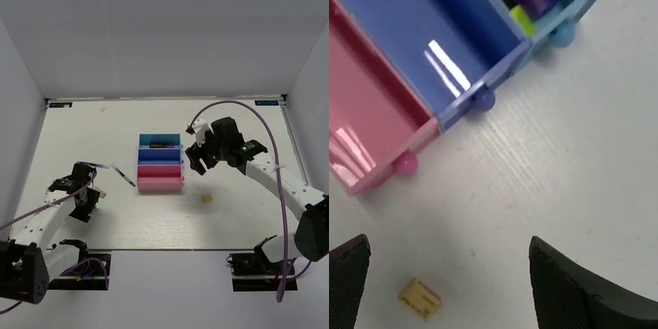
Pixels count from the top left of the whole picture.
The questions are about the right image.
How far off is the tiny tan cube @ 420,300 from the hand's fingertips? Distance is 6.0 in.
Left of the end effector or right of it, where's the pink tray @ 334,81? Left for the pink tray @ 334,81.
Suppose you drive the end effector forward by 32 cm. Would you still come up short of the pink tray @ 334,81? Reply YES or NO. NO
